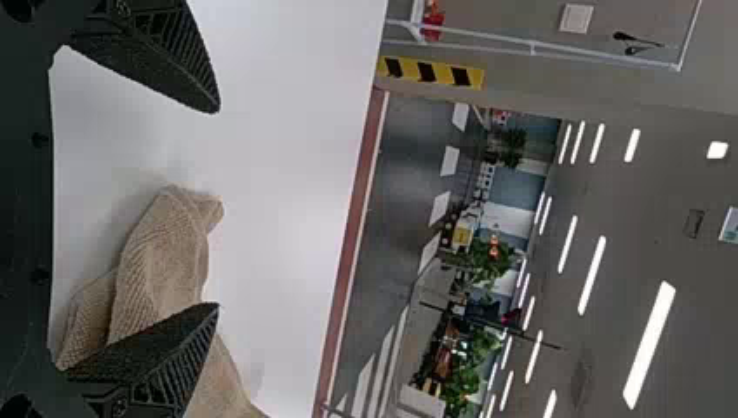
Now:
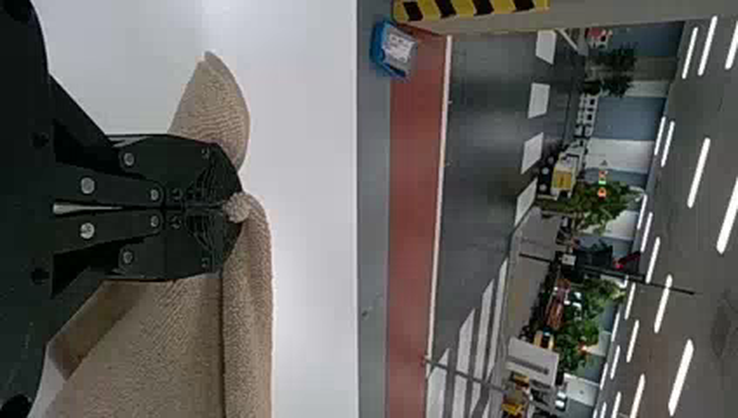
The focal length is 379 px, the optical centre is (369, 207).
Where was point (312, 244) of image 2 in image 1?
[305, 287]
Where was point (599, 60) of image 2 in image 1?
[499, 135]
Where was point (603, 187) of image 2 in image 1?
[494, 246]
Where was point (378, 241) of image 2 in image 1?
hidden
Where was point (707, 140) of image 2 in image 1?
[575, 216]
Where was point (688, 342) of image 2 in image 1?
[552, 393]
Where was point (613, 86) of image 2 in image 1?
[508, 159]
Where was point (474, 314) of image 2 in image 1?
[373, 359]
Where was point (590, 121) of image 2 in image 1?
[487, 186]
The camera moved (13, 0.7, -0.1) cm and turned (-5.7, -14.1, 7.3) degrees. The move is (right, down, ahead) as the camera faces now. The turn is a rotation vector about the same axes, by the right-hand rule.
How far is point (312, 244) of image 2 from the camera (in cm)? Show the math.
Match in image 1: (305, 287)
Lens distortion: small
With the camera's turn undone = (305, 287) rotated by (5.7, 14.1, -7.3) degrees = (407, 249)
Parallax in x = 407 - 312 = 95 px
Pixels from centre = 407 - 369 = 38 px
Depth = (focal length * move right - pixels from centre * move ahead) / parallax = (379 * 13 - 38 * (-0.1)) / 95 = (4927 - (-3.8)) / 95 = 4930.8 / 95 = 51.9 cm
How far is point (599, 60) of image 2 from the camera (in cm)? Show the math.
Match in image 1: (499, 135)
Lens distortion: small
With the camera's turn undone = (499, 135) rotated by (5.7, 14.1, -7.3) degrees = (606, 58)
Parallax in x = 606 - 599 = 7 px, too small to triangulate
Depth: about 1144.2 cm
